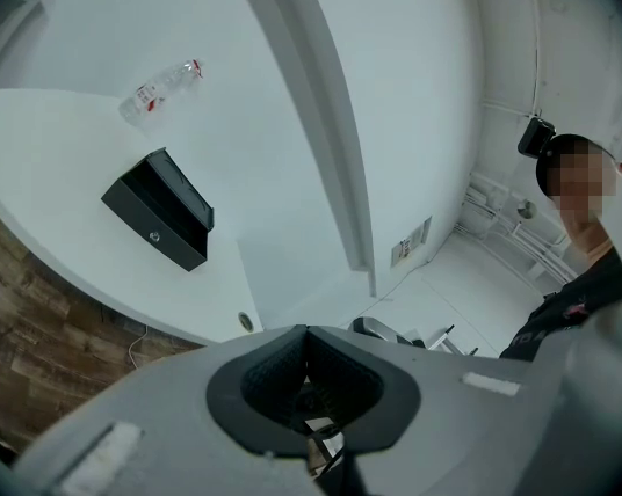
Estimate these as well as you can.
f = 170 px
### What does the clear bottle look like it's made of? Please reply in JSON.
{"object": "bottle", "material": "plastic"}

### Looking at this photo, is the spot at pixel x=289, y=269 or the spot at pixel x=349, y=117 farther from where the picture was taken?
spot at pixel x=289, y=269

### At what distance from the camera does the box at x=158, y=210 appear? Measure in cm.
32.2

### Give me the depth of the point at x=156, y=238. Measure in cm.
26.0

### Camera distance of the spot at pixel x=280, y=204? Measure in cm.
84.0

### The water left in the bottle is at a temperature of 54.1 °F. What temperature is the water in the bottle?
54.1 °F

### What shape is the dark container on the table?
It is rectangular.

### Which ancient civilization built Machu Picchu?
Machu Picchu was built by the Inca.

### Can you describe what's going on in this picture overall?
A wide-angle, distorted view looks past a gray and black gripper toward a white table holding a dark box and a clear plastic bottle. A person in dark clothes and a dark cap, with a device mounted on their head, is at the right. The room has white walls, a white ceiling with exposed pipes, and a brown wood-look floor.

